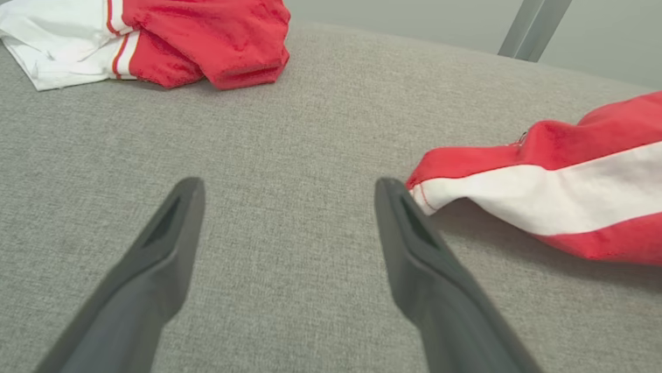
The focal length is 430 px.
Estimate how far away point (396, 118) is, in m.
0.29
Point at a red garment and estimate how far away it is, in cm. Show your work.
Pixel: (196, 13)
Opposite edges: (106, 23), (288, 20)
Size in the image = √((288 - 106)² + (23 - 20)²) = 182 px
Physical size ≈ 13.1 cm
Depth = focal length × physical size / size in the image = 430 × 13.1 / 182 = 31.0 cm
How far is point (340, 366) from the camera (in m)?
0.17
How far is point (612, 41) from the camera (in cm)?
70.8
